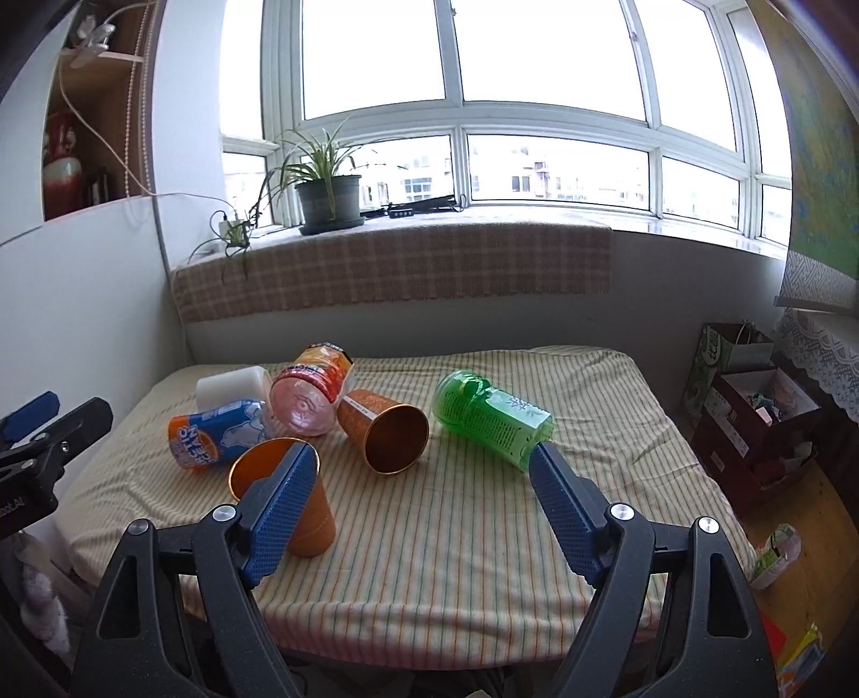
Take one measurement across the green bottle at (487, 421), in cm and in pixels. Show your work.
True span ~ 5.6 cm
Endpoints: (476, 443), (505, 392)
Span in pixels = sqrt((505 - 476)**2 + (443 - 392)**2) = 59 px
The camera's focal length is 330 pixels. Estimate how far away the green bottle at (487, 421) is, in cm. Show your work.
Depth = focal length * true span / span in pixels = 330 * 5.6 / 59 = 31.3 cm
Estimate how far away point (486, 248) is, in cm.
53.3
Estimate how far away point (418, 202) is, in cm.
86.6
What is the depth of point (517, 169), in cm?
112.1
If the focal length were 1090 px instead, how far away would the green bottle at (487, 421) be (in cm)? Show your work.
Depth = focal length * true span / span in pixels = 1090 * 5.6 / 59 = 103.5 cm
